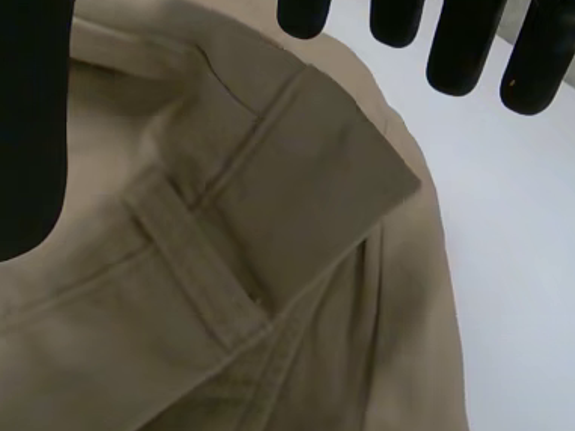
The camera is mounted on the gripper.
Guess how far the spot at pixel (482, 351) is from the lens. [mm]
Approximately 245 mm.
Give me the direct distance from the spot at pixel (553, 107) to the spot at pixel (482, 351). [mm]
Approximately 344 mm.
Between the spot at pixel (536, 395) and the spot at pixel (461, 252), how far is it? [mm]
Approximately 77 mm.
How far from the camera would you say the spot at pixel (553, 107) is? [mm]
Approximately 513 mm.
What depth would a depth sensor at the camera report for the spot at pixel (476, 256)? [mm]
Approximately 292 mm.
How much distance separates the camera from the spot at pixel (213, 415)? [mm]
Approximately 175 mm.
